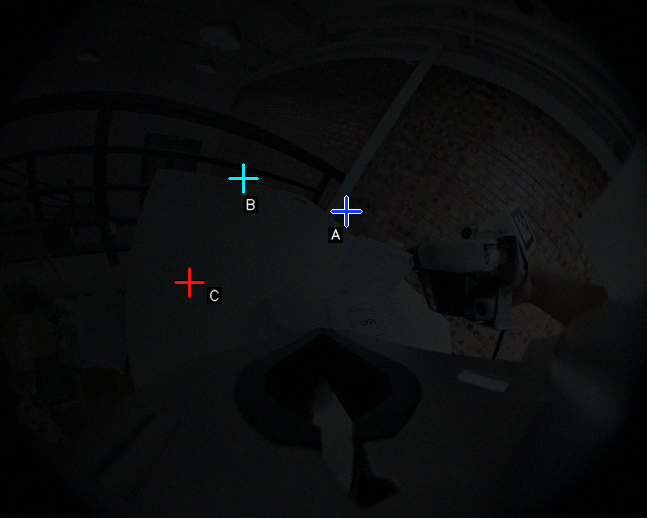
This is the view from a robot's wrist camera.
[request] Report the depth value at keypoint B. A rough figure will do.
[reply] Approximately 2.5 metres
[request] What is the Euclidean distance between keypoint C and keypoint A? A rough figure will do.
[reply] Approximately 1.3 metres
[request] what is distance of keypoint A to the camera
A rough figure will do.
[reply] Approximately 1.3 metres
